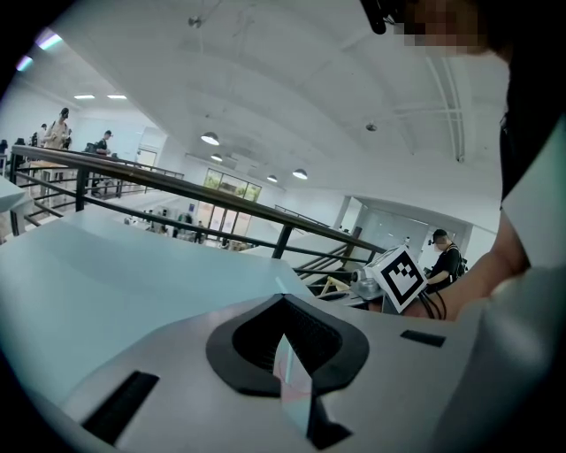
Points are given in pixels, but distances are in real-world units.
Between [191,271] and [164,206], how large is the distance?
829.5 centimetres

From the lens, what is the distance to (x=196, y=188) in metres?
0.609

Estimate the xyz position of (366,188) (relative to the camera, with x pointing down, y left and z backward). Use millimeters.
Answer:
(-1080, -2435, -3407)

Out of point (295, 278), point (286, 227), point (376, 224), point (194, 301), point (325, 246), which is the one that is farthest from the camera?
point (376, 224)

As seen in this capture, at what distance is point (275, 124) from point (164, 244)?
4.570 meters

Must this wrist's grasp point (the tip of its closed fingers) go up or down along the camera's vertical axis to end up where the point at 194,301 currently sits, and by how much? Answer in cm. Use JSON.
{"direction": "down", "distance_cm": 15.7}

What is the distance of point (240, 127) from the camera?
4.120m

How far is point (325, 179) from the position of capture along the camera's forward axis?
4.839m

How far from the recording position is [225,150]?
5717mm

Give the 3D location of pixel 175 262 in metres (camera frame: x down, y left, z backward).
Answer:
(0.137, 0.404, -0.419)

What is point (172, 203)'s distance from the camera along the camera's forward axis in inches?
243.99

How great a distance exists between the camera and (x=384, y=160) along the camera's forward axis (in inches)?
115.47

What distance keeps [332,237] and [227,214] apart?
7500mm

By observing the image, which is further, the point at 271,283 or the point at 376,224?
the point at 376,224

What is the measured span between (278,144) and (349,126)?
9.058 feet

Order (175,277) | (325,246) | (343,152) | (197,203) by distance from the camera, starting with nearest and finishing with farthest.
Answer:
(175,277) < (325,246) < (343,152) < (197,203)

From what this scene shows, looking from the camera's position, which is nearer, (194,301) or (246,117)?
(194,301)

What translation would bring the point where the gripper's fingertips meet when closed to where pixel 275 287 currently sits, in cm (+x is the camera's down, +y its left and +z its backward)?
(19.9, 3.6, -41.3)

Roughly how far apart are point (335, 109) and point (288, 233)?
3.332 m

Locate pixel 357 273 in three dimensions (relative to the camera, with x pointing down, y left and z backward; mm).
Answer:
(74, -117, -185)

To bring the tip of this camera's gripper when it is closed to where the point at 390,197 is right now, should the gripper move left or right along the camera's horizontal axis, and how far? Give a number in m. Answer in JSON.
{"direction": "right", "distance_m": 2.731}

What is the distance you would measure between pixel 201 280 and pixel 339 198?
15.567 ft

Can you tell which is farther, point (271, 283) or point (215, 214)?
point (215, 214)

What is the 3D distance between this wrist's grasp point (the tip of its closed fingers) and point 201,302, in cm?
35.1

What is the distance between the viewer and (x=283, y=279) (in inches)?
23.75

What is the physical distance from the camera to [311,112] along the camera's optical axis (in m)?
2.770

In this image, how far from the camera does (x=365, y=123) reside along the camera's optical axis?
2367 mm
